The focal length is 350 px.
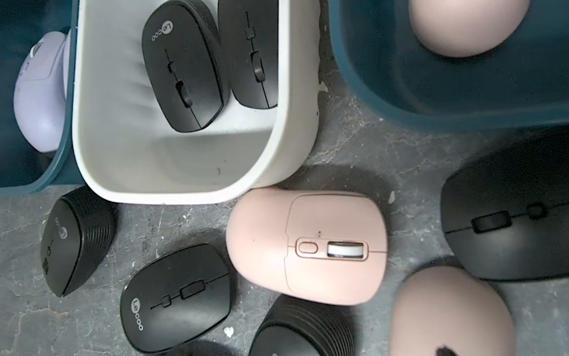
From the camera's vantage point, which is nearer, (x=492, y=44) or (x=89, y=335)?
(x=492, y=44)

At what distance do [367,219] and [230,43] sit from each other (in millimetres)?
136

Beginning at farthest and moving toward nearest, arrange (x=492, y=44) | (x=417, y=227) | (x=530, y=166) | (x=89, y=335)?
1. (x=89, y=335)
2. (x=417, y=227)
3. (x=492, y=44)
4. (x=530, y=166)

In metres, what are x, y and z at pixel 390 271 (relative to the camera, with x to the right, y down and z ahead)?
(0.062, 0.050, 0.200)

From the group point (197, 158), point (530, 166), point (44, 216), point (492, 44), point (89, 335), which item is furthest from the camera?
point (44, 216)

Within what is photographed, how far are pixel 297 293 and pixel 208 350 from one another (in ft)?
0.342

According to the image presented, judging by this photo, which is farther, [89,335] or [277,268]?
[89,335]

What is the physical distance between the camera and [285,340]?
7.80 inches

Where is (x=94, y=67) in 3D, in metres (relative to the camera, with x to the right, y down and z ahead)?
(-0.128, -0.071, 0.249)

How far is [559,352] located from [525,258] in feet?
0.169

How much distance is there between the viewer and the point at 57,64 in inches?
12.90

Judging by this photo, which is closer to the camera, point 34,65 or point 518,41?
point 518,41

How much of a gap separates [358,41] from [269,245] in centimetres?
11.1

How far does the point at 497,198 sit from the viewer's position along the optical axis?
0.153 meters

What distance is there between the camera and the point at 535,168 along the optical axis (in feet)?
0.472

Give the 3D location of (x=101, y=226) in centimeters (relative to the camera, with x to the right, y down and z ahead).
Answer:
(-14.8, 3.6, 30.4)

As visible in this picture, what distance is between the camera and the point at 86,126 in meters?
0.244

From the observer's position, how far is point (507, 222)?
150 millimetres

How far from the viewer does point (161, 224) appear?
29.3 centimetres

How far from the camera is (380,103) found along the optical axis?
0.462 feet

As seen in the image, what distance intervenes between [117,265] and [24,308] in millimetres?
141

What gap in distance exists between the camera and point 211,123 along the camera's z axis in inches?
10.03

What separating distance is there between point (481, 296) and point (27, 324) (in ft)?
1.353
